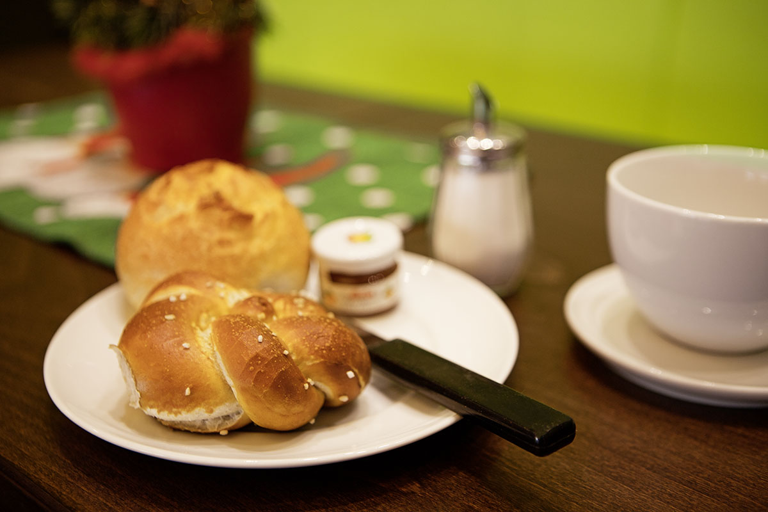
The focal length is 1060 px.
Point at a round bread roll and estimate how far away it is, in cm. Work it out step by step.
Pixel: (237, 356)
Edge pixels: (111, 347), (368, 368)
Apparent size = sqrt((368 - 111)**2 + (368 - 347)**2) = 258 px
Physical size ~ 10.5 cm
Depth = focal length * physical size / apparent size = 1060 * 10.5 / 258 = 43.1 cm
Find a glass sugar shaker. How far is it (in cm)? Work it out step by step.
Pixel: (483, 199)
Edge pixels: (475, 84), (491, 288)
Apparent size = sqrt((491 - 475)**2 + (288 - 84)**2) = 205 px
Physical size ~ 10.9 cm
Depth = focal length * physical size / apparent size = 1060 * 10.9 / 205 = 56.4 cm
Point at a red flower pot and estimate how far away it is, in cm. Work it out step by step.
Pixel: (179, 95)
Edge pixels: (76, 64), (249, 104)
Apparent size = sqrt((249 - 76)**2 + (104 - 64)**2) = 178 px
Physical size ~ 12.0 cm
Depth = focal length * physical size / apparent size = 1060 * 12.0 / 178 = 71.5 cm
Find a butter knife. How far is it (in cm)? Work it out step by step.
Pixel: (472, 395)
Edge pixels: (347, 322), (569, 442)
Apparent size = sqrt((569 - 347)**2 + (442 - 322)**2) = 252 px
Physical size ~ 10.0 cm
Depth = focal length * physical size / apparent size = 1060 * 10.0 / 252 = 42.1 cm
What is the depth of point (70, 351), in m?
0.480
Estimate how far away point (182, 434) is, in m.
0.428
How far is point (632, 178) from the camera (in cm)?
50.4
